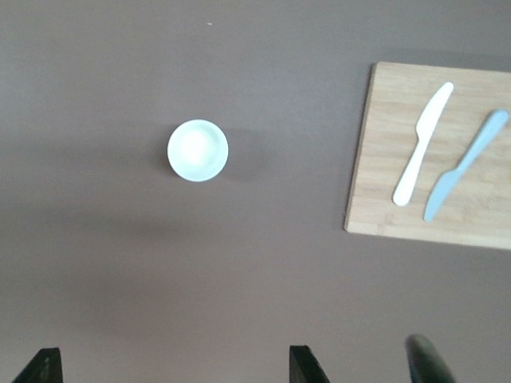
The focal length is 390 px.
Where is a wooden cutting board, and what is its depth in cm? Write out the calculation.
Position in the image: (478, 214)
Edges: (430, 240), (448, 67)
Apparent size = √((448 − 430)² + (240 − 67)²) = 174 px
True size ≈ 24.1 cm
Depth = focal length × true size ÷ apparent size = 390 × 24.1 ÷ 174 = 54.0 cm
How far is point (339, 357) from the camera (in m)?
0.625
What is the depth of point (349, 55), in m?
0.523
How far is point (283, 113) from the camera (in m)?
0.546
